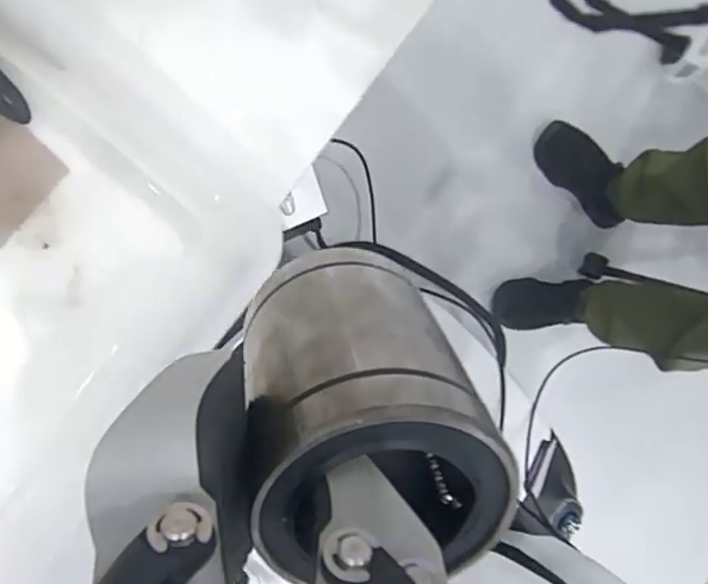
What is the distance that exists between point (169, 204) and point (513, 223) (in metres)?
1.069

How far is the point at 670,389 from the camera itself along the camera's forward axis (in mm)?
1490

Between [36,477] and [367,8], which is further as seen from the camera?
[367,8]

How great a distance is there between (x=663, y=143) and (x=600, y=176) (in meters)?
0.263

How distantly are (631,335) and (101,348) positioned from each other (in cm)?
103.5

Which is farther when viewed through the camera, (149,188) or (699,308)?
(699,308)

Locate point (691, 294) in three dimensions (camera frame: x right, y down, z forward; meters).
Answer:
(0.595, 0.008, 1.076)

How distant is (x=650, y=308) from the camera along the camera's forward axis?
1089 millimetres

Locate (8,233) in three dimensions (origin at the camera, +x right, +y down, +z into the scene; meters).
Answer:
(-0.167, -0.031, 0.269)

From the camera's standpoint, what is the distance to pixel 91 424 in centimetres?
29.7

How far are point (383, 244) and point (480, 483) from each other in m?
1.065

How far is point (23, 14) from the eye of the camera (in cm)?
18.9

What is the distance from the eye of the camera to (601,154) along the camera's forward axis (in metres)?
1.253

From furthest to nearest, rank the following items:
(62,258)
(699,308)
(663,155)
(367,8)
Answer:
(663,155) > (699,308) > (367,8) > (62,258)

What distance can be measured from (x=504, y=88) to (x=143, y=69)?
104.9cm

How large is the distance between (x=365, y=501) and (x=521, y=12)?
50.30 inches

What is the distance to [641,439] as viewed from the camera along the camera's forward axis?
58.37 inches

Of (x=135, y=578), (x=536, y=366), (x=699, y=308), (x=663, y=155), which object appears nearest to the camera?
(x=135, y=578)

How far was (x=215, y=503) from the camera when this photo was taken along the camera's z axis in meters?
0.097

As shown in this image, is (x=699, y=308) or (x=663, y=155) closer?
(x=699, y=308)

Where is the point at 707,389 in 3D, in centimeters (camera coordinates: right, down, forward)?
(92.1, 25.2, 154.3)

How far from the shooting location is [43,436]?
287 millimetres

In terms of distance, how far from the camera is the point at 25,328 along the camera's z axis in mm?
278
